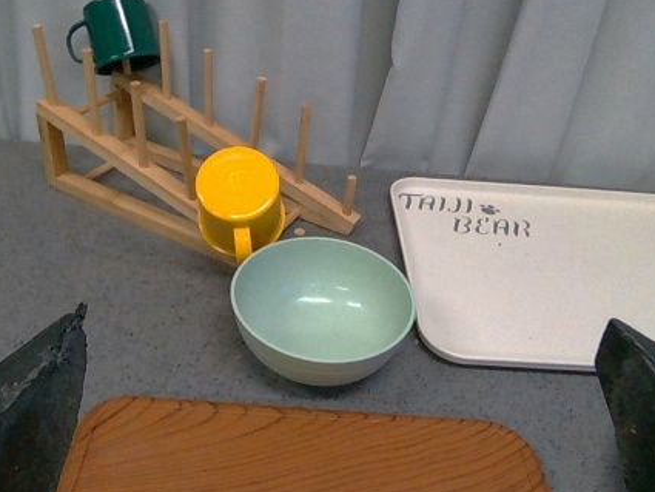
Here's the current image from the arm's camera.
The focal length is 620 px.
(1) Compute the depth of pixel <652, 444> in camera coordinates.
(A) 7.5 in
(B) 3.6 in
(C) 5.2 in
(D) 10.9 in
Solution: (B)
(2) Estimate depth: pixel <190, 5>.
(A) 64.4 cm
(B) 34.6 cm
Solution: (A)
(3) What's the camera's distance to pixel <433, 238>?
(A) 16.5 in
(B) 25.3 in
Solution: (B)
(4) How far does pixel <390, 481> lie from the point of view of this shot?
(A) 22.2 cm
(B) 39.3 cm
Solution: (B)
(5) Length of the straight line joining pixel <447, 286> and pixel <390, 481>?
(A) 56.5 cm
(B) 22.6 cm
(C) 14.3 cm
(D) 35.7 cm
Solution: (B)
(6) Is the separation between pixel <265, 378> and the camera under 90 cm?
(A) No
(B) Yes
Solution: (B)
